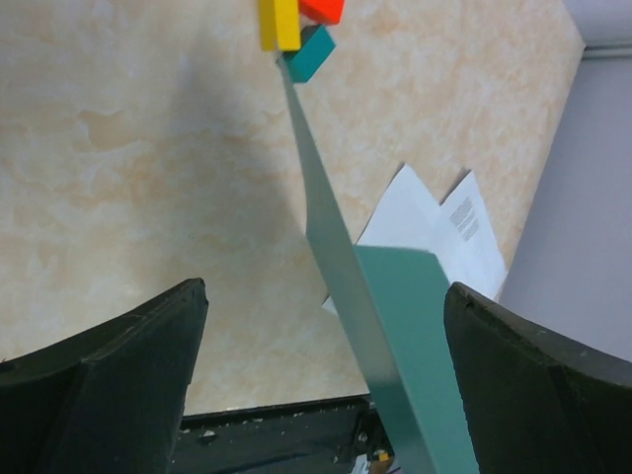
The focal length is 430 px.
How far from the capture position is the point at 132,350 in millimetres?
94

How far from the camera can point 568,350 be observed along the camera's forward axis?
8.6 cm

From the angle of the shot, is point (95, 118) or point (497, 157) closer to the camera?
point (95, 118)

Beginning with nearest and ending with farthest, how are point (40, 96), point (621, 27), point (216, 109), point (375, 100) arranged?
point (40, 96)
point (216, 109)
point (375, 100)
point (621, 27)

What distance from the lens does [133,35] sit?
310 millimetres

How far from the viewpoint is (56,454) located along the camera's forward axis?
0.224ft

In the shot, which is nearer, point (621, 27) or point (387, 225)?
point (387, 225)

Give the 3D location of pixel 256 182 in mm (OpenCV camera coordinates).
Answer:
(-57, -52, 410)

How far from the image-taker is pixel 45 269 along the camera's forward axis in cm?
31.2

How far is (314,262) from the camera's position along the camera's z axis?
0.487 meters

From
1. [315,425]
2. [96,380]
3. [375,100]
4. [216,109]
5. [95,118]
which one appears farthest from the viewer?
[315,425]

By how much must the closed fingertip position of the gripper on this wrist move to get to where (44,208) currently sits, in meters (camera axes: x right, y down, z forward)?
(-0.193, -0.039, 0.152)

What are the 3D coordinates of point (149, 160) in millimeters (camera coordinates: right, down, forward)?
(-132, -61, 340)

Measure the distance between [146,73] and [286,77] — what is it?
12.9cm

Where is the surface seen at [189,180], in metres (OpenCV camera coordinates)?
(-0.108, -0.048, 0.365)

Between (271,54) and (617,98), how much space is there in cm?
77.0

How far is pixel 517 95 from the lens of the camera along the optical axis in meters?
0.699

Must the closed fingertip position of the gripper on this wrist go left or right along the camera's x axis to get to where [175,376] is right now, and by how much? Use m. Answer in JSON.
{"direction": "left", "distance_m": 0.041}

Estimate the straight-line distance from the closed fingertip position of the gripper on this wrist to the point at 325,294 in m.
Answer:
0.366

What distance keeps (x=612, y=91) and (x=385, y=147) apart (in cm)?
61.3

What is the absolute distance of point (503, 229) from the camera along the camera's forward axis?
0.782 m

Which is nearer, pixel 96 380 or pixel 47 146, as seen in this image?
pixel 96 380

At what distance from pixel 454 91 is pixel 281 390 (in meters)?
0.452

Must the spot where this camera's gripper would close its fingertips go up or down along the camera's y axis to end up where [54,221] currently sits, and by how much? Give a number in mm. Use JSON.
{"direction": "up", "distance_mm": 30}

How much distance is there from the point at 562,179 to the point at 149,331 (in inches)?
37.21

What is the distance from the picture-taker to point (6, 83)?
27.0cm

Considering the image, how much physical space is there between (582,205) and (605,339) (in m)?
0.256
